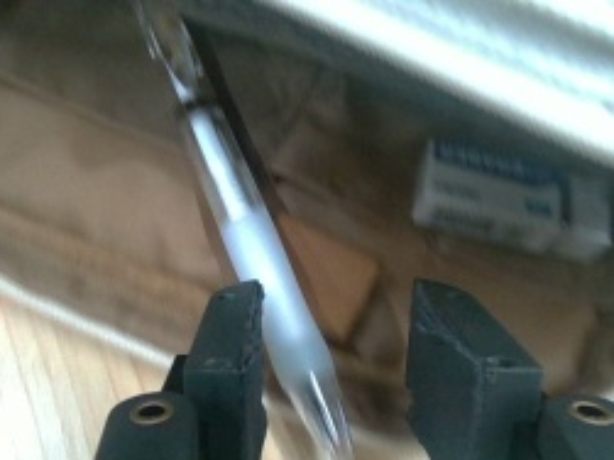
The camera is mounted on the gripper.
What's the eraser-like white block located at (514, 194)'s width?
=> 2.1 cm or so.
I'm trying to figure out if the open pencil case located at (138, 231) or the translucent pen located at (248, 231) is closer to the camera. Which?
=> It looks like the translucent pen is nearer.
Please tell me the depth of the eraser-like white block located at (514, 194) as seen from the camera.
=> That's 12.3 cm.
